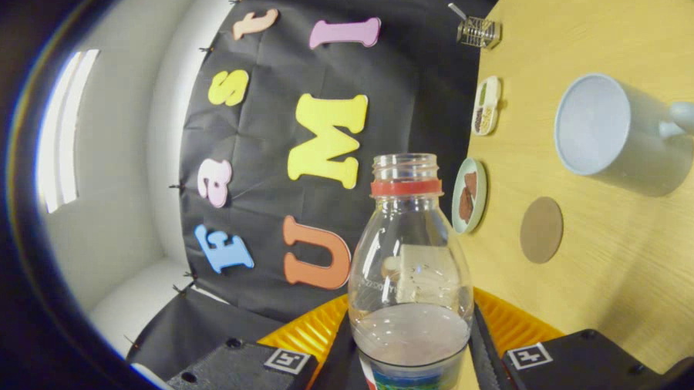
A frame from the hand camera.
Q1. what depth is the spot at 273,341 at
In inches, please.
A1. Depth: 3.7 in.

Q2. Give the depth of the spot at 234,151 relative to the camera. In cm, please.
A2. I'd estimate 100.0 cm.

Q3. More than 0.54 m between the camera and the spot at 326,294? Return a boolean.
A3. true

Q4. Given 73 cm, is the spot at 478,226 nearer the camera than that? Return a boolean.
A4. true

